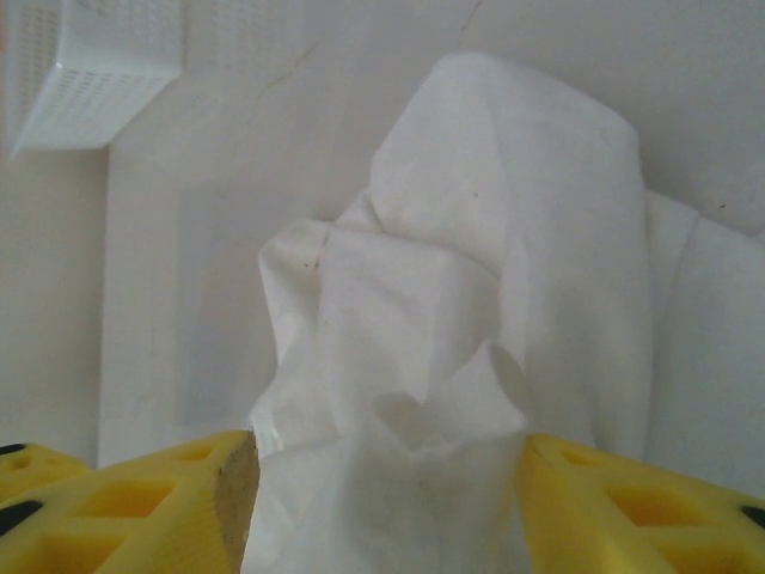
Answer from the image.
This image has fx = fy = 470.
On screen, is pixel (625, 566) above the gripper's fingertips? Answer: no
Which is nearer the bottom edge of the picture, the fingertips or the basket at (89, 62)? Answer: the fingertips
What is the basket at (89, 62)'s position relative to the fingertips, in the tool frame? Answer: 23.8 cm to the left, 6.5 cm up, 34.2 cm forward
